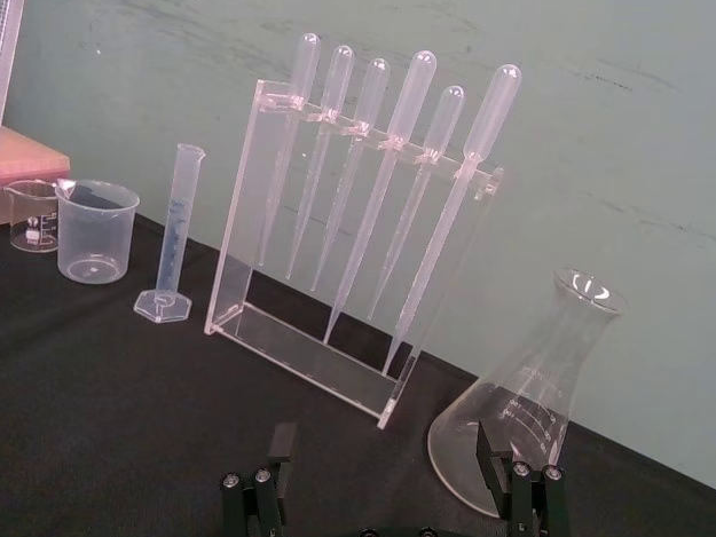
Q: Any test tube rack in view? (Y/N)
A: Y.
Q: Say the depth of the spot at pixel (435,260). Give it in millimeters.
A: 282
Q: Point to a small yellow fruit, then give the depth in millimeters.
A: Can't see any small yellow fruit.
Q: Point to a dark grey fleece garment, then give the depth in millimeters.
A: No dark grey fleece garment visible.
